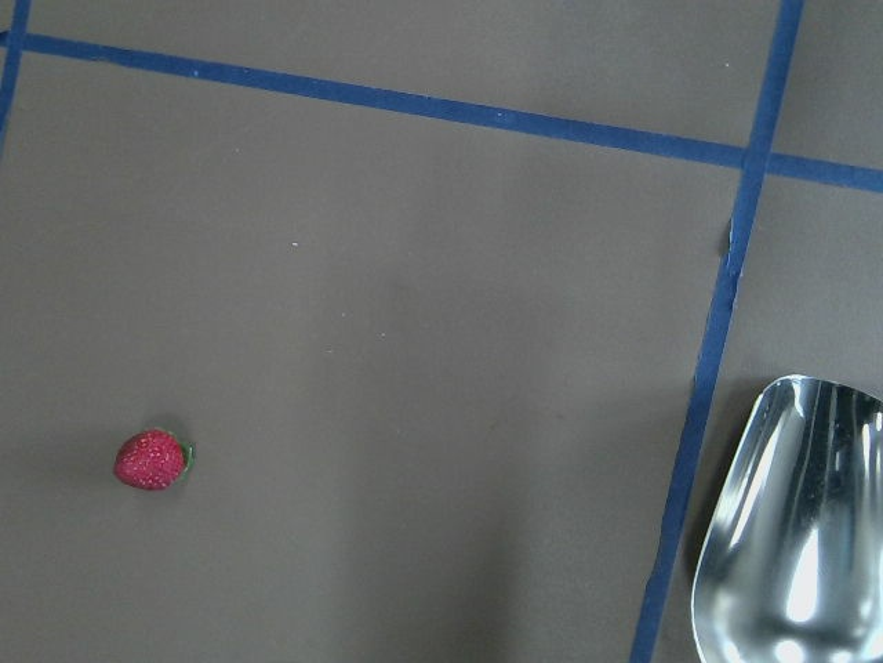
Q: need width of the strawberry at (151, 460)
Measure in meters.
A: 0.034 m
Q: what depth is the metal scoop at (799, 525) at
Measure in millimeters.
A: 280 mm
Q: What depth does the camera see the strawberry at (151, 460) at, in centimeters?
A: 32.0 cm
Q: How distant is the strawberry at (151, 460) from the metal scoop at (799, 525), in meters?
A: 0.306 m
